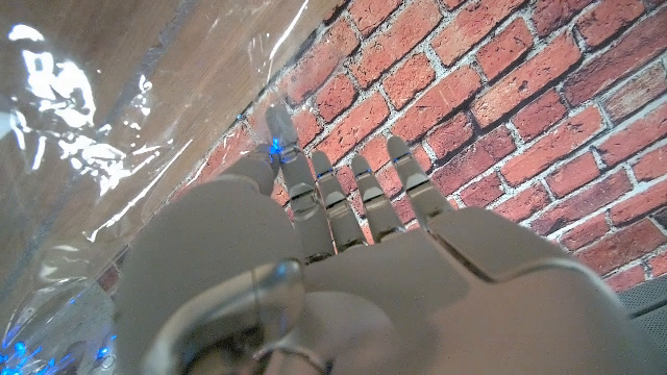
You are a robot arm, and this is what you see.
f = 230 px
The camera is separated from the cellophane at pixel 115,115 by 25.9 centimeters.
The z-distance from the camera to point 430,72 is 45.0 centimeters.
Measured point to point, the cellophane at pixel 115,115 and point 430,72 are 49.5 centimeters apart.
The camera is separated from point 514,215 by 51.0 centimeters.
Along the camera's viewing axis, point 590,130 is 44.4 centimeters out.
